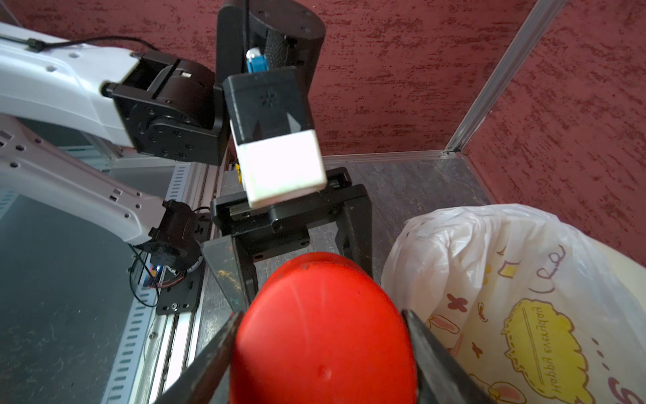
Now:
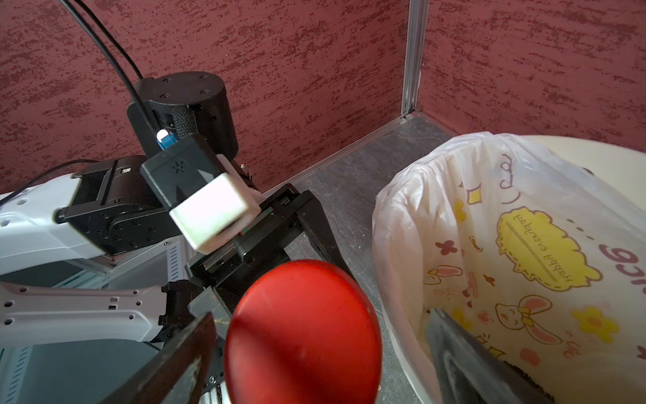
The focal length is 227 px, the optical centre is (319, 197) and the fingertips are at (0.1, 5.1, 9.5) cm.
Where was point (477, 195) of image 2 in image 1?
[512, 270]
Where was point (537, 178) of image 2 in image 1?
[584, 286]
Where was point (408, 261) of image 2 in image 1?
[422, 301]
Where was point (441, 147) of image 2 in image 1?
[497, 207]
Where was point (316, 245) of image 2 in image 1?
[347, 244]
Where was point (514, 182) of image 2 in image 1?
[555, 276]
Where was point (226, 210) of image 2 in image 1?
[302, 176]
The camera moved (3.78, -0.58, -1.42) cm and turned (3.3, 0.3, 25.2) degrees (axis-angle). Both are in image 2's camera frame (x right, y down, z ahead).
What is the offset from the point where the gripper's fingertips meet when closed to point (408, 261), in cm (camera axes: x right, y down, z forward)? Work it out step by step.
Match in image 1: (422, 301)
Lens distortion: small
Corrected for the turn = (422, 301) rotated by (-3.3, -0.3, -25.2) degrees = (461, 261)
Shift in x = 461 − 408 = 53 px
Pixels from centre = 461 − 319 = 142 px
Depth = (focal length × move right − pixels from centre × move ahead) ÷ shift = (227 × 3.78 − 142 × (-1.42)) ÷ 53 = (858.06 − (-201.64)) ÷ 53 = 1059.7 ÷ 53 = 20.0 cm
Right of the camera ≈ 7.9 cm
Down from the camera ≈ 5.2 cm
From the fingertips = (right, down, depth) − fingertips = (7.9, 5.2, 20.0) − (0.1, 5.1, 9.5) = (7.8, 0.1, 10.5) cm
Is that point where the fingertips would close? no
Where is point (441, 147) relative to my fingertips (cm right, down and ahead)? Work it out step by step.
Match in image 1: (497, 207)
Lens distortion: small
Corrected for the turn = (497, 207) rotated by (-3.3, -0.3, -25.2) degrees = (484, 144)
Shift in x = 484 − 441 = 43 px
Pixels from centre = 484 − 319 = 165 px
Depth = (focal length × move right − pixels from centre × move ahead) ÷ shift = (227 × 3.78 − 165 × (-1.42)) ÷ 43 = (858.06 − (-234.3)) ÷ 43 = 1092.36 ÷ 43 = 25.4 cm
Right of the camera ≈ 13.8 cm
Down from the camera ≈ -5.2 cm
From the fingertips = (right, down, depth) − fingertips = (13.8, -5.2, 25.4) − (0.1, 5.1, 9.5) = (13.7, -10.3, 15.9) cm
Is that point where the fingertips would close? no
